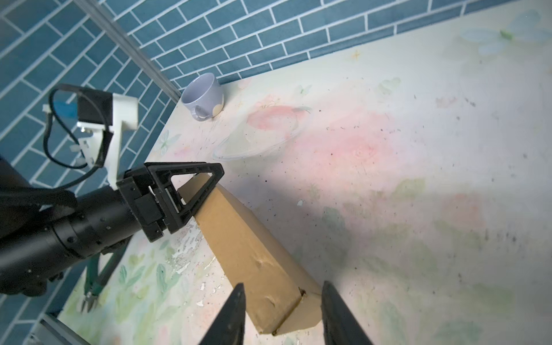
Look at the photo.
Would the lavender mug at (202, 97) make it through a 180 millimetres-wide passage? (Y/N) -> Y
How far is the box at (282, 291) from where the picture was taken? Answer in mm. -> Roughly 155 millimetres from the viewpoint.
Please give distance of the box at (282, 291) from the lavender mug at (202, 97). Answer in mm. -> Estimated: 520 millimetres.
